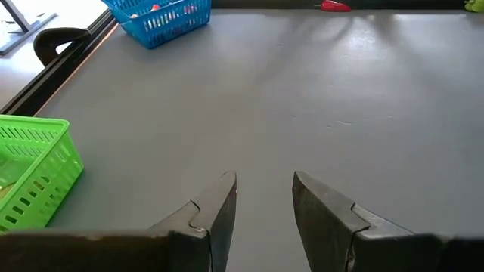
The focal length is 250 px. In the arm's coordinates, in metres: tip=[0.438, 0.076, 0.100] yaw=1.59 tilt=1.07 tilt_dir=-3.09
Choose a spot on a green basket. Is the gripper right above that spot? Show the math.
Green basket: pixel (29, 177)
Going straight down, the gripper lands at: (266, 253)
Error right in the image ≈ -0.175 m
Error up in the image ≈ 0.039 m
Image right, in the arm's axes = (cos(yaw), sin(yaw)) = (cos(1.59), sin(1.59)) = (-0.019, 1.000)
Image up, in the arm's axes = (-sin(yaw), cos(yaw)) = (-1.000, -0.019)
Move = error right × image right + error up × image up = -0.175 × (-0.019, 1.000) + 0.039 × (-1.000, -0.019) = (-0.036, -0.176) m
Target = tip + move = (0.438, 0.076) + (-0.036, -0.176) = (0.402, -0.100) m
Distance to move = √((-0.036)² + (-0.176)²) = 0.180 m
Lined up (within 0.02 m)? 0.180 ≥ 0.02, so no
